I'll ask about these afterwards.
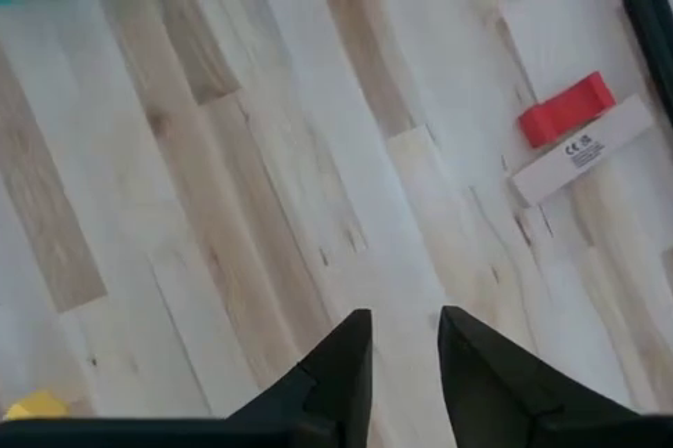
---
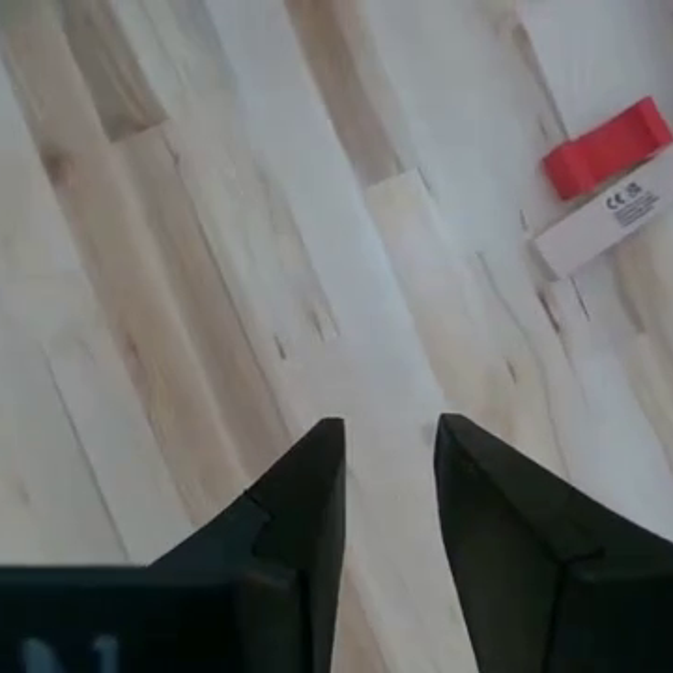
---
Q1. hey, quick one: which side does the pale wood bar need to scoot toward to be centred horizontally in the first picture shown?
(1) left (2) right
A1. (1) left

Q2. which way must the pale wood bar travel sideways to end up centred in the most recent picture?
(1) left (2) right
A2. (1) left

